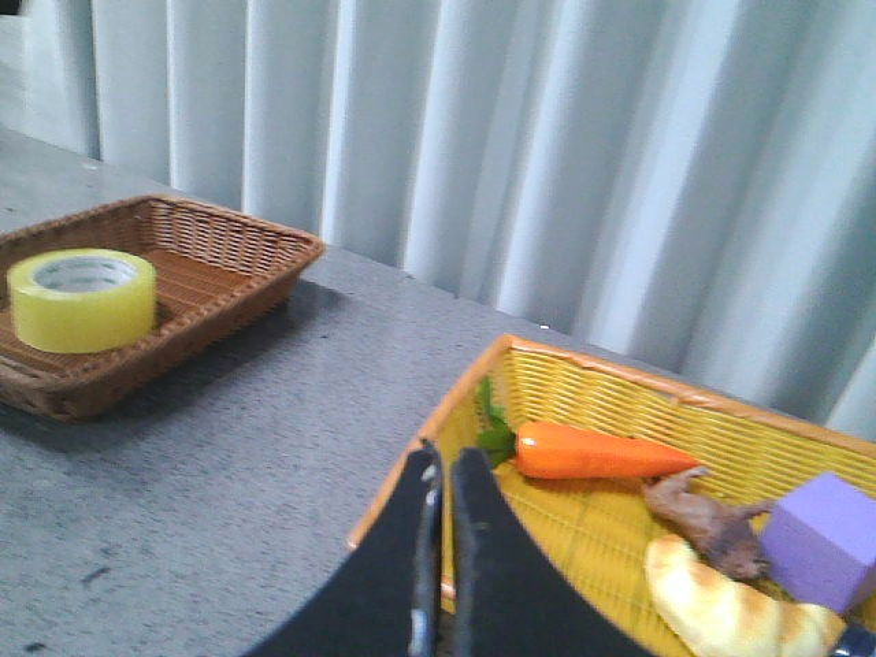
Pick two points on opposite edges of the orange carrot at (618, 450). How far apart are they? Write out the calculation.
Actual span ≈ 12.4 cm
Endpoints: (516, 450), (676, 450)
Span in the image = 676 - 516 = 160 px
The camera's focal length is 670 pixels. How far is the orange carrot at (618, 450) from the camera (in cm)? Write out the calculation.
Depth = focal length × actual span / span in the image = 670 × 12.4 / 160 = 51.9 cm
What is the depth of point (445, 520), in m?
0.24
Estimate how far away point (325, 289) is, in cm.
75.3
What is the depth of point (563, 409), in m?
0.56
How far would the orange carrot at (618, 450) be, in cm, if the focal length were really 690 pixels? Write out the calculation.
Depth = focal length × actual span / span in the image = 690 × 12.4 / 160 = 53.5 cm
